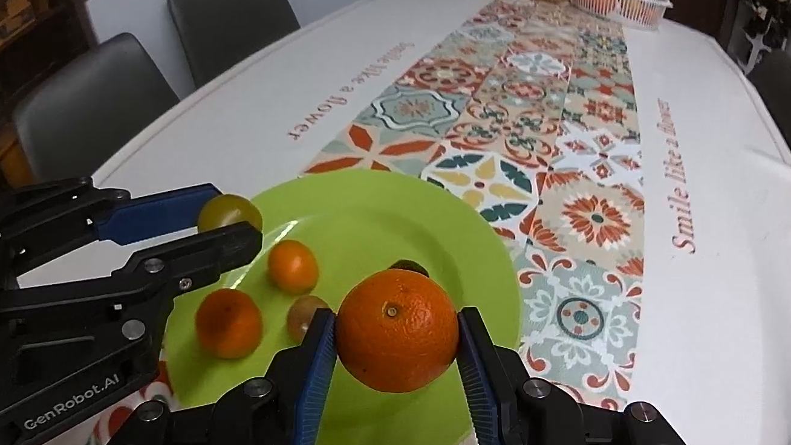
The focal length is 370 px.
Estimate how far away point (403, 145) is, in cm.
33.4
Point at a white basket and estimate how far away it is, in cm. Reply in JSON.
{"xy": [631, 3], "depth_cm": 57.0}
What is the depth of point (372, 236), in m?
0.253
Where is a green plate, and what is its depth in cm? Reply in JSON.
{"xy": [361, 219], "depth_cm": 26.1}
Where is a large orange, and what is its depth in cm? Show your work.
Position in the image: (395, 320)
Endpoints: (336, 330), (458, 330)
Apparent span = 458 - 336 = 122 px
Actual span ~ 3.5 cm
Depth = focal length * actual span / apparent span = 370 * 3.5 / 122 = 10.6 cm
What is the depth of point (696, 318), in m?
0.187
